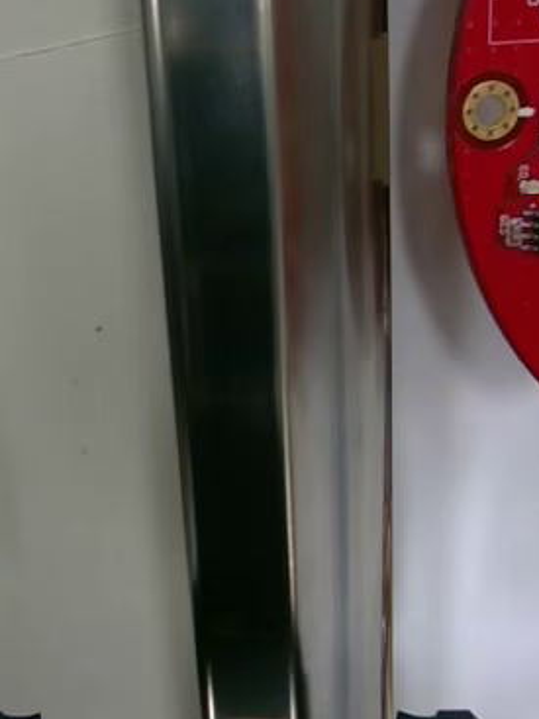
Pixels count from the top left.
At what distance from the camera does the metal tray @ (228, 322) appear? 74 millimeters
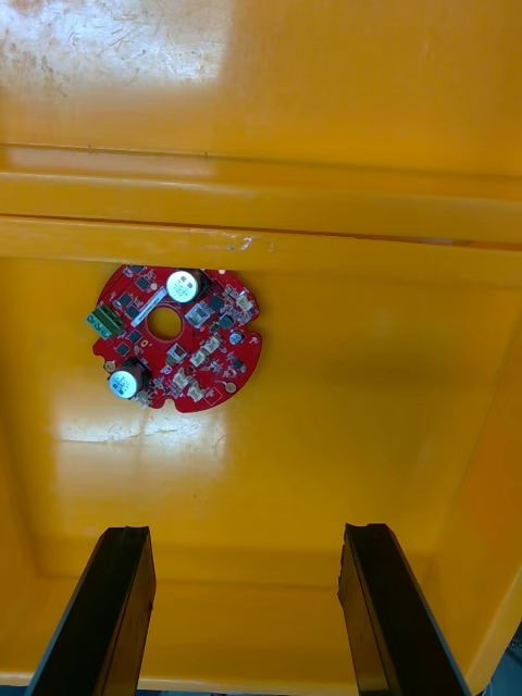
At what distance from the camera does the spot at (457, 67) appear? 186 millimeters
